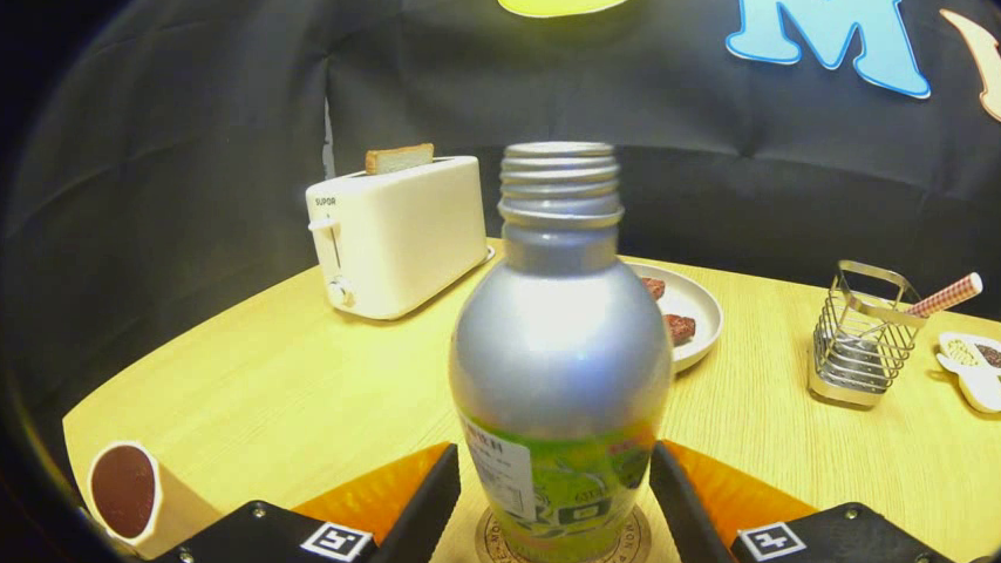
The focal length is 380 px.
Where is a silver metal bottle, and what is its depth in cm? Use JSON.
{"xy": [560, 354], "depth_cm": 8.2}
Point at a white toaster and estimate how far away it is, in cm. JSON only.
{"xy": [399, 236], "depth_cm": 37.5}
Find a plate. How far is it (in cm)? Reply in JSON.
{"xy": [699, 309], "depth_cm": 35.0}
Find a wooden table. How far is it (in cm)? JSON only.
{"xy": [291, 379], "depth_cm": 30.2}
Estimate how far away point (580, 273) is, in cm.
8.8
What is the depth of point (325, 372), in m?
0.313
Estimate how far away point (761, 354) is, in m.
0.290
